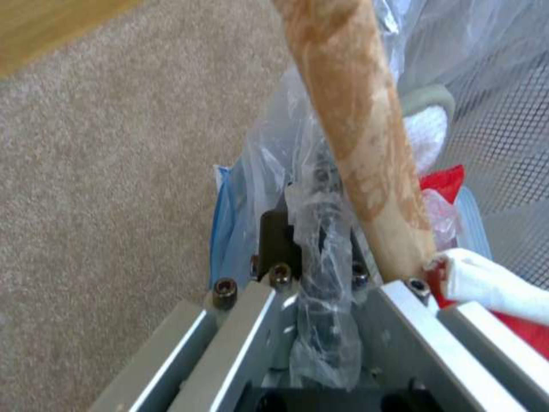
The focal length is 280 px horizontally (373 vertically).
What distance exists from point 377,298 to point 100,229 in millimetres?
338

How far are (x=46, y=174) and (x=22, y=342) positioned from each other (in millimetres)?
143

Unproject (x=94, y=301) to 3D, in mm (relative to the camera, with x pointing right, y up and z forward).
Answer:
(-198, -77, 305)

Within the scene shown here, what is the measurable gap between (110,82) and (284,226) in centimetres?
38.5

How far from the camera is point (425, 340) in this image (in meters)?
0.070

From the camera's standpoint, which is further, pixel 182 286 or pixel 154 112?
pixel 154 112

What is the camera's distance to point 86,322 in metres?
0.297

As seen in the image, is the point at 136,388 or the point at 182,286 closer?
the point at 136,388

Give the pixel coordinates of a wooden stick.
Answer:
(354, 131)

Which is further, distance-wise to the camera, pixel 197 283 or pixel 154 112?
pixel 154 112

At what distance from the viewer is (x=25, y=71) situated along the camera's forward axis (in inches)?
14.15

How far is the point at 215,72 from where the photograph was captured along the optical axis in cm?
44.8

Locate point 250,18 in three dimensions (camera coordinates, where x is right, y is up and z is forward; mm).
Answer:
(-42, 262, 510)

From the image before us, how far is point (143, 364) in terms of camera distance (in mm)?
68

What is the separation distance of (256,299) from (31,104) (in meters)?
0.418

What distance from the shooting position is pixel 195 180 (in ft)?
1.253

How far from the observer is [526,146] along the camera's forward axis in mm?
197

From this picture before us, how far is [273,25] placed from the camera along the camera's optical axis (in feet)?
1.704
